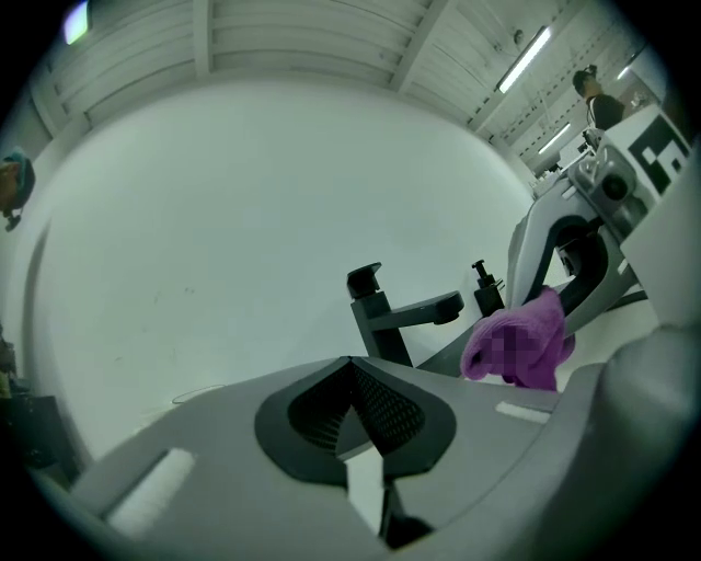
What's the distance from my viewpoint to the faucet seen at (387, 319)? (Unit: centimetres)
Roughly 17.7 centimetres.

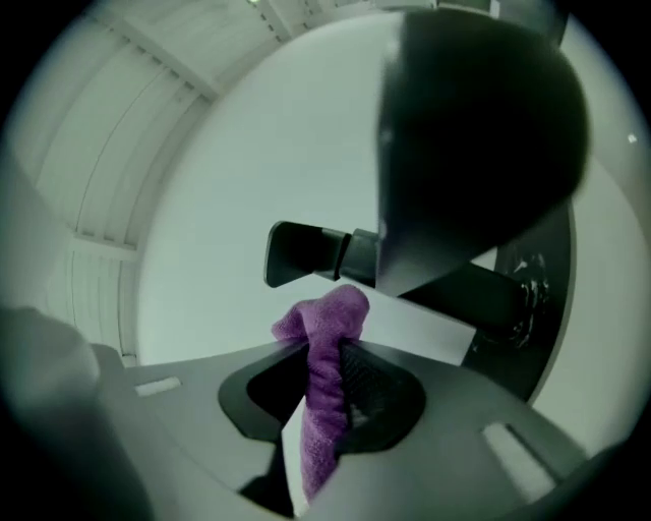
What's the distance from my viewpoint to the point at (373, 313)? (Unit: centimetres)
Roughly 16.9 centimetres.

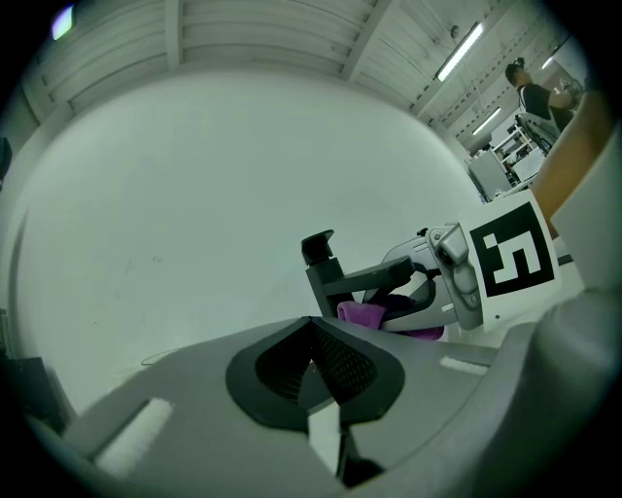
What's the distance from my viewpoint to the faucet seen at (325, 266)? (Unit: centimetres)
Roughly 20.3 centimetres.

